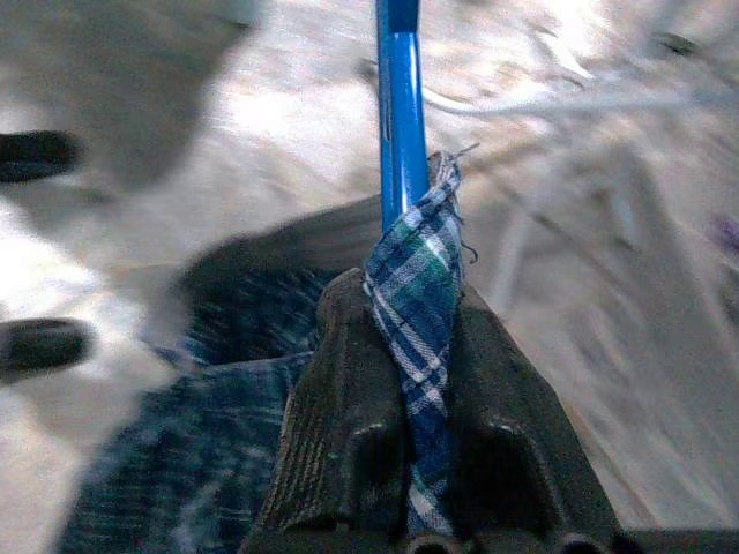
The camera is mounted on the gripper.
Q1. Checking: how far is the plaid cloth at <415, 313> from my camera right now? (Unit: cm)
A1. 6.7 cm

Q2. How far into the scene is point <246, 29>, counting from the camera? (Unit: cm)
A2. 87.3 cm

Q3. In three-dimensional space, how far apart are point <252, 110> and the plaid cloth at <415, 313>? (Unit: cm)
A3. 86.6 cm

